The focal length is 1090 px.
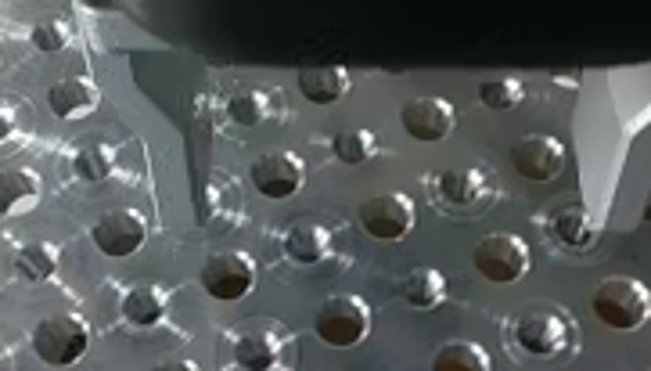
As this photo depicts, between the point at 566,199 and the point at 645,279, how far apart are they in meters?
0.018

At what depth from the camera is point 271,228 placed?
184 millimetres

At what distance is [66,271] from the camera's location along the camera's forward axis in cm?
18.1

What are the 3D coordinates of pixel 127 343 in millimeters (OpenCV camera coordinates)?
(-32, 25, 175)

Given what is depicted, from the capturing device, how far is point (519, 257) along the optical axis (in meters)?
0.182

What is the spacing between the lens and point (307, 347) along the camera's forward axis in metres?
0.175

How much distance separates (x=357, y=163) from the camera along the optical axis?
0.619 ft

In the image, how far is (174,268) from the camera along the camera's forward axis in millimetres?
181

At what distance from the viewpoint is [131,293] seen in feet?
0.589

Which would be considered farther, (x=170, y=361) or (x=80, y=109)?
(x=80, y=109)

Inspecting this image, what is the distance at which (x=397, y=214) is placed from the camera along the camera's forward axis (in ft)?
0.616

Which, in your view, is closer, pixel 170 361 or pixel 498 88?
pixel 170 361

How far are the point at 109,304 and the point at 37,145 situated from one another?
0.033 meters

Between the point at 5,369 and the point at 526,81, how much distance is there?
0.332ft

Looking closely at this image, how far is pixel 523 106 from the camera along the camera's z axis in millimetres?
193

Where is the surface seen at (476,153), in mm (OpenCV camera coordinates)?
(26, -6, 189)

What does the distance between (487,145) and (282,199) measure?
0.037 metres

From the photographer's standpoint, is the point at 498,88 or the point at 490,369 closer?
the point at 490,369

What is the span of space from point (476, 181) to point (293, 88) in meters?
0.037

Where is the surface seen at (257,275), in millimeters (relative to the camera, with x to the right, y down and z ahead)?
(-11, 15, 180)

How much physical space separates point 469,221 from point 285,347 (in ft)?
0.122
